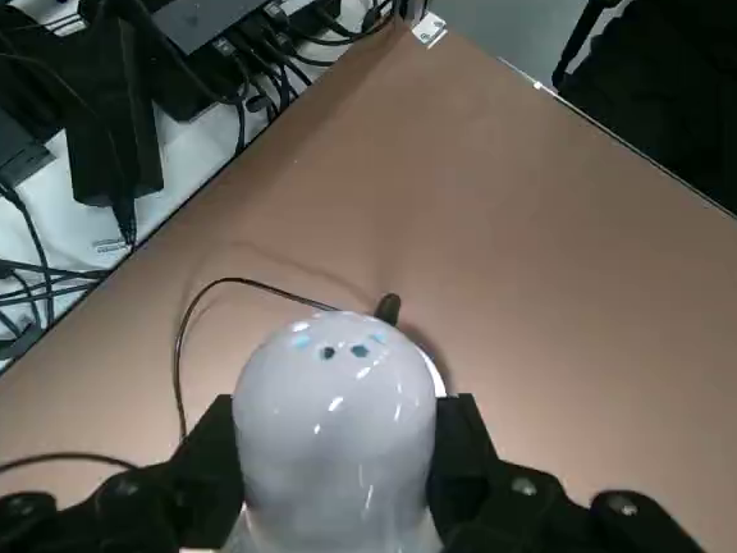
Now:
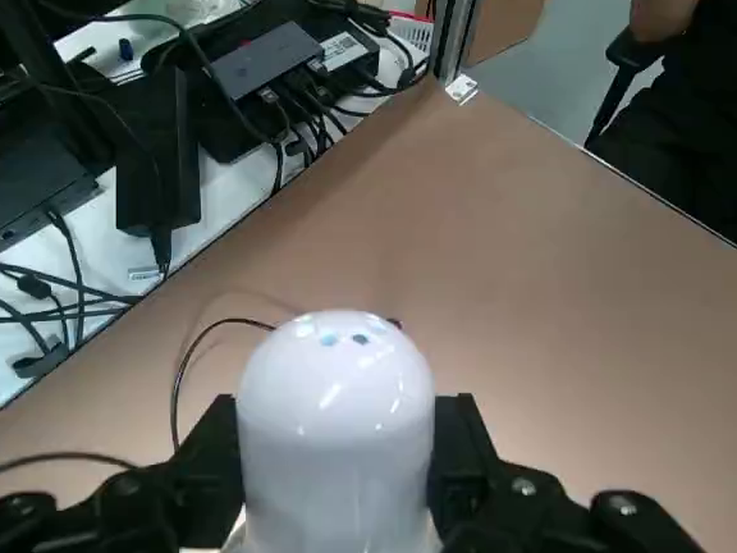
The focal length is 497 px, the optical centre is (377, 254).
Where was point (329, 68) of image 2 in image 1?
[288, 12]
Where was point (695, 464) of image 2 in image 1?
[646, 402]
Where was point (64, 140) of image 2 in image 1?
[3, 102]
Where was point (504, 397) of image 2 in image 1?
[475, 351]
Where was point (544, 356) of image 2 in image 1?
[512, 310]
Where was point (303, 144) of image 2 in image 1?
[265, 98]
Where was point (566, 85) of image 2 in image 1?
[538, 2]
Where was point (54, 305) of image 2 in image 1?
[19, 285]
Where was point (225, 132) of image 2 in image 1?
[180, 89]
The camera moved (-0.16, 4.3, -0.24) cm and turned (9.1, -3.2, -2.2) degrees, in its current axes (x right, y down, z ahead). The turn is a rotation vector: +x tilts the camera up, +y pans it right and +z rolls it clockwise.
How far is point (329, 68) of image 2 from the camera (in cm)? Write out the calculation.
Same point in image 1: (288, 12)
Lens distortion: small
Without the rotation = (288, 12) rotated by (-9.1, 3.2, 2.2) degrees = (328, 102)
Disparity in y = 102 - 68 = 34 px
Pixels from centre = 102 - 254 = -152 px
Depth = (focal length * move down - pixels from centre * move ahead) / disparity = (497 * 4.3 - (-152) * (-0.24)) / 34 = (2137.1 - 36.48) / 34 = 2100.62 / 34 = 61.8 cm
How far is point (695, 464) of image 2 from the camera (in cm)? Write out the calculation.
Same point in image 1: (646, 402)
Lens distortion: small
Without the rotation = (646, 402) rotated by (-9.1, 3.2, 2.2) degrees = (695, 512)
Disparity in y = 512 - 464 = 48 px
Pixels from centre = 512 - 254 = 258 px
Depth = (focal length * move down - pixels from centre * move ahead) / disparity = (497 * 4.3 - 258 * (-0.24)) / 48 = (2137.1 - (-61.92)) / 48 = 2199.02 / 48 = 45.8 cm
